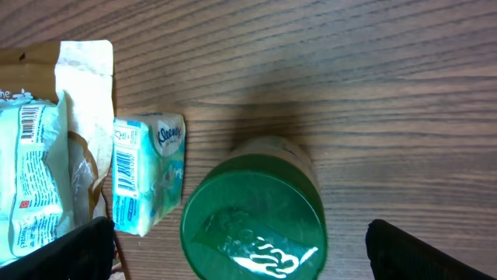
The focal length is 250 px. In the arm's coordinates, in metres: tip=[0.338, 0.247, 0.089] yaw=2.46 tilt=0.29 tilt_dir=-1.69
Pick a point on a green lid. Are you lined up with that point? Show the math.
Green lid: at (252, 218)
Spot straight below the gripper: (250, 216)
Error right in the image ~ 0.001 m
Error up in the image ~ -0.001 m
Image right, in the arm's axes = (cos(yaw), sin(yaw)) = (cos(2.46), sin(2.46)) = (-0.777, 0.630)
Image up, in the arm's axes = (-sin(yaw), cos(yaw)) = (-0.630, -0.777)
Move = error right * image right + error up * image up = 0.001 * (-0.777, 0.630) + (-0.001) * (-0.630, -0.777) = (0.000, 0.001) m
Target = tip + move = (0.338, 0.247) + (0.000, 0.001) = (0.338, 0.248) m
Length of the move = sqrt(0.000**2 + 0.001**2) = 0.001 m
Lined up (within 0.02 m)? 0.001 < 0.02, so yes
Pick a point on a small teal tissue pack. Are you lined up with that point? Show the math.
Small teal tissue pack: at (147, 171)
Spot straight below the gripper: (250, 216)
Error right in the image ~ -0.068 m
Error up in the image ~ 0.004 m
Image right, in the arm's axes = (cos(yaw), sin(yaw)) = (cos(2.46), sin(2.46)) = (-0.777, 0.630)
Image up, in the arm's axes = (-sin(yaw), cos(yaw)) = (-0.630, -0.777)
Move = error right * image right + error up * image up = -0.068 * (-0.777, 0.630) + 0.004 * (-0.630, -0.777) = (0.050, -0.046) m
Target = tip + move = (0.338, 0.247) + (0.050, -0.046) = (0.388, 0.201) m
Length of the move = sqrt(0.050**2 + (-0.046)**2) = 0.068 m
Lined up (within 0.02 m)? 0.068 >= 0.02, so no
